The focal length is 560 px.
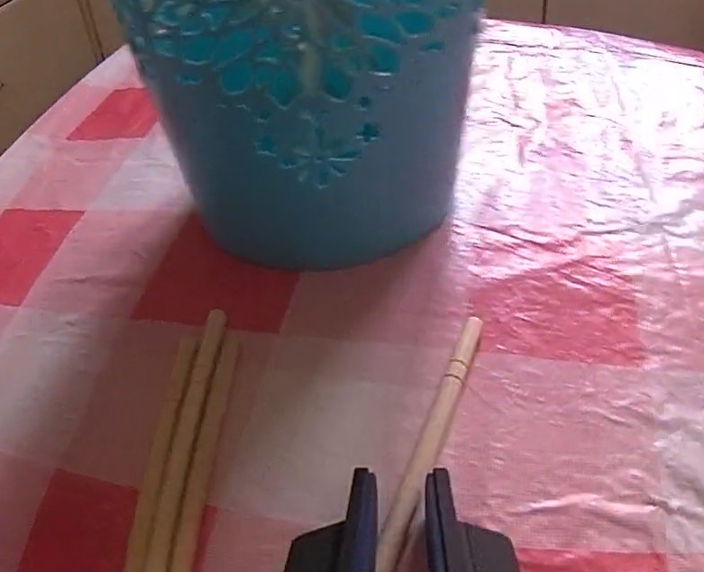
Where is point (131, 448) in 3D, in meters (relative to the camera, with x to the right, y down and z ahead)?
(-0.063, 0.044, 0.143)

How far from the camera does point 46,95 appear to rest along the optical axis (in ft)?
3.93

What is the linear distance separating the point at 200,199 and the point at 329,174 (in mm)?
52

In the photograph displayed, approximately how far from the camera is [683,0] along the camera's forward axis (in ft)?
2.71

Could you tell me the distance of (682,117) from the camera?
0.811 ft

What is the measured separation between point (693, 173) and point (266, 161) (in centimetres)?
18.7

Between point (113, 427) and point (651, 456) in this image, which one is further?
point (113, 427)

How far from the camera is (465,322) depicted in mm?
165

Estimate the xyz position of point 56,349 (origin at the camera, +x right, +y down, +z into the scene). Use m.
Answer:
(-0.103, 0.019, 0.172)

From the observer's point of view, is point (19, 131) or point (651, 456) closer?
point (651, 456)

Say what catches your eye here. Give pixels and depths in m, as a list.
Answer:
- blue cutout holder (296, 22): 0.120 m
- single chopstick (435, 422): 0.141 m

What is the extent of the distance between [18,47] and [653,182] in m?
1.37

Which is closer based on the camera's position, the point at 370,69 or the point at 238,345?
the point at 370,69

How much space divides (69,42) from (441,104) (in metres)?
1.44

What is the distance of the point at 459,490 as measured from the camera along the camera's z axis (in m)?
0.13

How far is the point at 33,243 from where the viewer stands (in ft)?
0.71

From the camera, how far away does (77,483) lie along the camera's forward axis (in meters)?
0.14

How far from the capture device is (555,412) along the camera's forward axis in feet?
0.46
